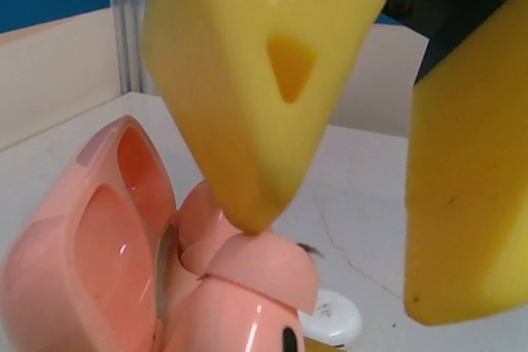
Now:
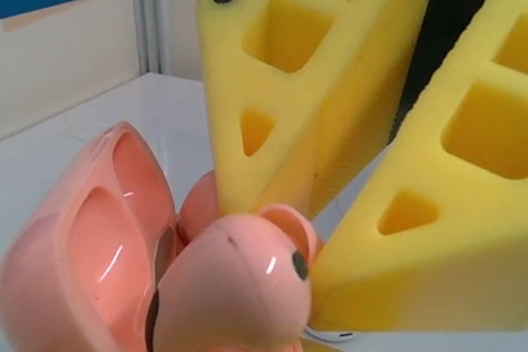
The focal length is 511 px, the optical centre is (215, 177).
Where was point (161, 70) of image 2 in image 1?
[142, 89]
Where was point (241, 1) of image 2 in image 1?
moved
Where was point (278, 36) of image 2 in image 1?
moved
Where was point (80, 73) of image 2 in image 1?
[62, 92]
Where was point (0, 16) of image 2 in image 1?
out of view
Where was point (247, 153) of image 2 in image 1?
moved
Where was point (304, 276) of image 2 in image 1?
moved
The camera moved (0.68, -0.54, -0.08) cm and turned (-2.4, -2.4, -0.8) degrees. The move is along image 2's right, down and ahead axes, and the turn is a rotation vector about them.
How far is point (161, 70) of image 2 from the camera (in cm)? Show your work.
Match in image 1: (142, 89)
Lens distortion: small
Corrected for the turn = (142, 89) rotated by (2.4, 2.4, 0.8) degrees = (165, 66)
Disparity in x = 165 - 161 = 4 px, too small to triangulate
Estimated depth: about 86.7 cm
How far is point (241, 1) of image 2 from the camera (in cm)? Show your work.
Match in image 1: it moved, so can't triangulate
Estimated depth: about 7.5 cm
